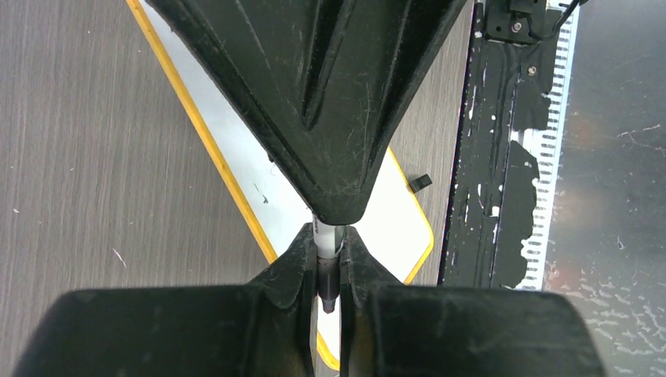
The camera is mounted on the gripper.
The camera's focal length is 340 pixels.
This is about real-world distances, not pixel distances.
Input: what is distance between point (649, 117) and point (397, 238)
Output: ~0.376 metres
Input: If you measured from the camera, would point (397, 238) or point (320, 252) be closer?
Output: Point (320, 252)
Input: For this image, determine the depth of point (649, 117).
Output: ~0.424 metres
